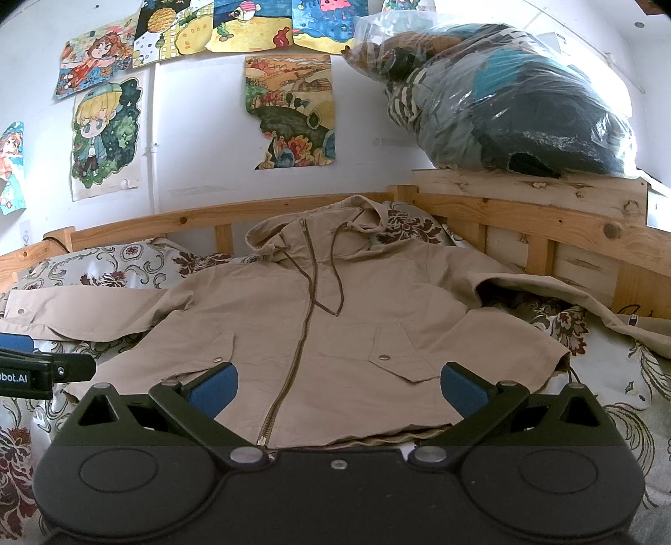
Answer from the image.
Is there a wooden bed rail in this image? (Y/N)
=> Y.
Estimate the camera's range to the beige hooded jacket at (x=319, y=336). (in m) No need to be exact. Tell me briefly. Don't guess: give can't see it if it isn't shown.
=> About 0.45 m.
